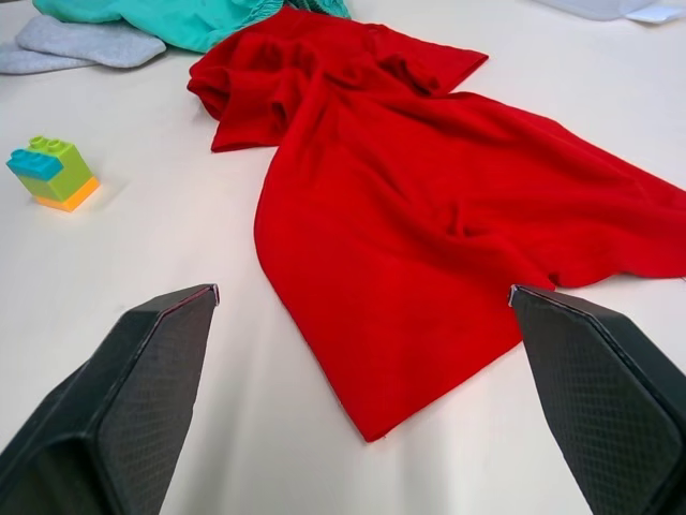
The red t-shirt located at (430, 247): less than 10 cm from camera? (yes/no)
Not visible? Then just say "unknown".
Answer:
No
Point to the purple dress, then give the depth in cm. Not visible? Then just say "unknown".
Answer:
unknown
